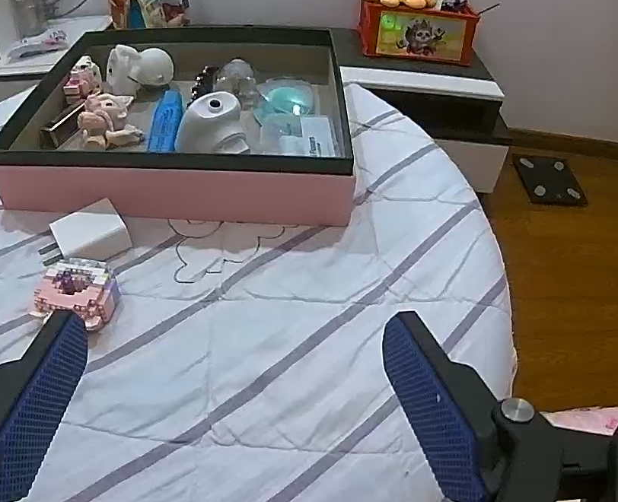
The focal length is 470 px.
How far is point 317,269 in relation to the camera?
0.314 metres

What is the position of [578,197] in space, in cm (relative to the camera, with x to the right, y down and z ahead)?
(98.0, -16.0, 148.4)

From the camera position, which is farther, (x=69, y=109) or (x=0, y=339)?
(x=69, y=109)

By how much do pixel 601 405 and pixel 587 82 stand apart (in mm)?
1168

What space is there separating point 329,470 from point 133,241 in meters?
0.206

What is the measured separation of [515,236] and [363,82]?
0.672 metres

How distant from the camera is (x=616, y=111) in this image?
1570 millimetres

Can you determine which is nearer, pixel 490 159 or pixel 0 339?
pixel 0 339

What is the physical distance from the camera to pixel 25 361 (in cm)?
8.1

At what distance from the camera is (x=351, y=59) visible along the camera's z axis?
1.211 metres

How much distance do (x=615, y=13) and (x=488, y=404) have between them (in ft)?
6.007

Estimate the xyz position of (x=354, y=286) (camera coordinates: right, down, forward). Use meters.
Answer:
(0.030, 0.023, 0.306)

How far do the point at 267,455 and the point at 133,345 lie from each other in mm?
104

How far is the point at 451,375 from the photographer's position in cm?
9.1

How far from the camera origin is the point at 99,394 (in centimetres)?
23.8

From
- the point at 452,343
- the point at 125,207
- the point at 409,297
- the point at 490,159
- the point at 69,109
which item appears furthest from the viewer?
the point at 490,159

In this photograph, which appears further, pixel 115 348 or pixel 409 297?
pixel 409 297

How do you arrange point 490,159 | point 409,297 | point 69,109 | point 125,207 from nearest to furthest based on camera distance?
point 409,297
point 125,207
point 69,109
point 490,159

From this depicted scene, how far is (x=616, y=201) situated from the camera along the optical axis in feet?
5.012

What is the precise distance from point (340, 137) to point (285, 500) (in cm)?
25.5

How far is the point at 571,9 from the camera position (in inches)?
50.61

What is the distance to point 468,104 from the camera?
121.4 cm

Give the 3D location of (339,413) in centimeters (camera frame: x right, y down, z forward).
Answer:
(1.8, 8.8, 24.6)
